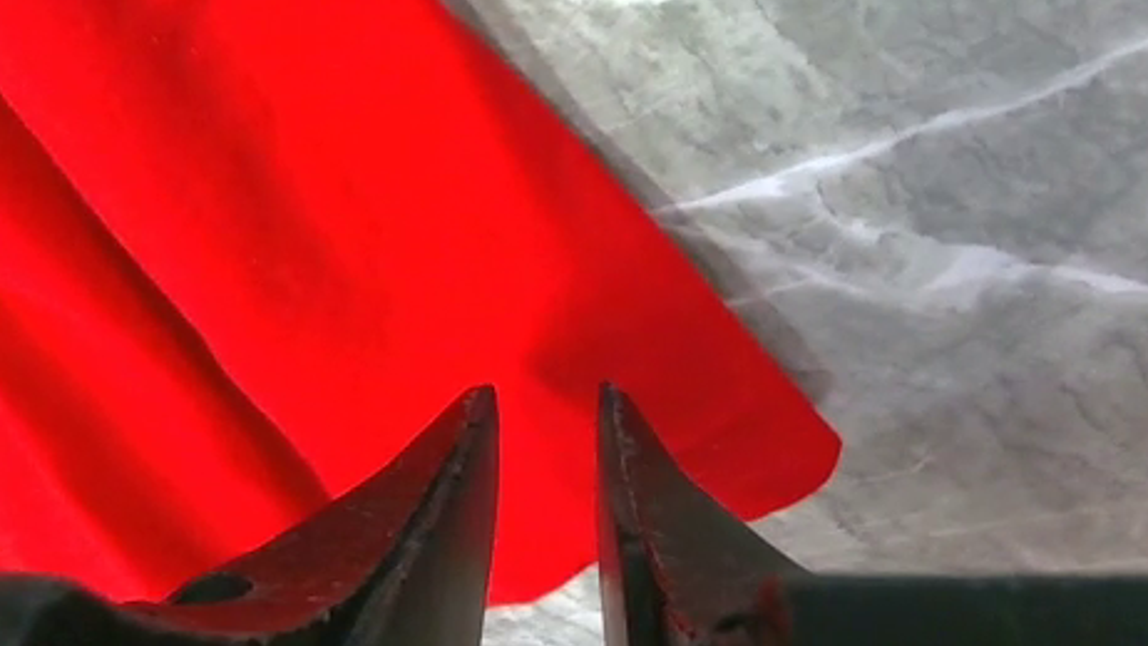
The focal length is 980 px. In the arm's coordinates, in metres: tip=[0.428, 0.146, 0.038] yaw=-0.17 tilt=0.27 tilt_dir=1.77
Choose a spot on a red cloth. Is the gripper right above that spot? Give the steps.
Red cloth: at (157, 204)
Where the gripper would land: (557, 342)
Error right in the picture ≈ -0.065 m
Error up in the picture ≈ 0.022 m
Picture right, in the arm's axes = (cos(yaw), sin(yaw)) = (cos(-0.17), sin(-0.17)) = (0.986, -0.169)
Picture up, in the arm's axes = (-sin(yaw), cos(yaw)) = (0.169, 0.986)
Move = error right × picture right + error up × picture up = -0.065 × (0.986, -0.169) + 0.022 × (0.169, 0.986) = (-0.060, 0.033) m
Target = tip + move = (0.428, 0.146) + (-0.060, 0.033) = (0.368, 0.179) m
Length of the move = √((-0.060)² + 0.033²) = 0.068 m
Lined up (within 0.02 m)? 0.068 ≥ 0.02, so no
